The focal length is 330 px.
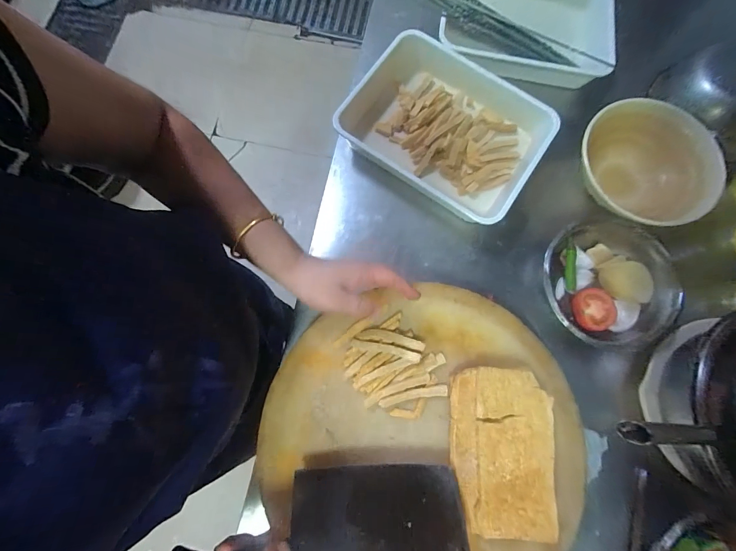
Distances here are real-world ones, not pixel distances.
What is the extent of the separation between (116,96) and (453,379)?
1.504 ft

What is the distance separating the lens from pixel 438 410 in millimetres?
446

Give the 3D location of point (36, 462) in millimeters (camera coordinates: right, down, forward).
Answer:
(-176, 99, 174)

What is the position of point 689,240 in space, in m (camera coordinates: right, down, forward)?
(0.603, -0.067, 0.617)

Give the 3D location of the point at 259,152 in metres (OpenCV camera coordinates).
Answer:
(-0.470, -0.531, 1.420)

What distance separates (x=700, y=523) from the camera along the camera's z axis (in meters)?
0.415

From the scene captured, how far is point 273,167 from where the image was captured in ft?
4.684

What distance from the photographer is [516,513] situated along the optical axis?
38.8 centimetres

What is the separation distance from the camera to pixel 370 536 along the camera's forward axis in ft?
1.165

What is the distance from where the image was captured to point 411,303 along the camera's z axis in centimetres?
46.2

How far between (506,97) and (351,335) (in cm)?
50.3

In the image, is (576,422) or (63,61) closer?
(63,61)

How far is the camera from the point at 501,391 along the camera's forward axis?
0.417 m

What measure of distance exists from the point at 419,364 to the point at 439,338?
4.8 cm

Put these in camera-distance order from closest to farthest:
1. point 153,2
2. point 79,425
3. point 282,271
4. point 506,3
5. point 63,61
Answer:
1. point 79,425
2. point 63,61
3. point 282,271
4. point 506,3
5. point 153,2

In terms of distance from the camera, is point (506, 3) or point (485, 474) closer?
point (485, 474)

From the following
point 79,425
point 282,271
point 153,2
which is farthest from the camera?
point 153,2

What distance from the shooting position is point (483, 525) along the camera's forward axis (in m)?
0.383

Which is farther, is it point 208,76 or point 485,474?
point 208,76

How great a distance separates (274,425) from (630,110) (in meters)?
0.720

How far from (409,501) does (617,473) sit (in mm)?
345

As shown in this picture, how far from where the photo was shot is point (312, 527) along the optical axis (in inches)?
13.93

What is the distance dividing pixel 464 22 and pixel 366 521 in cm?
79.3
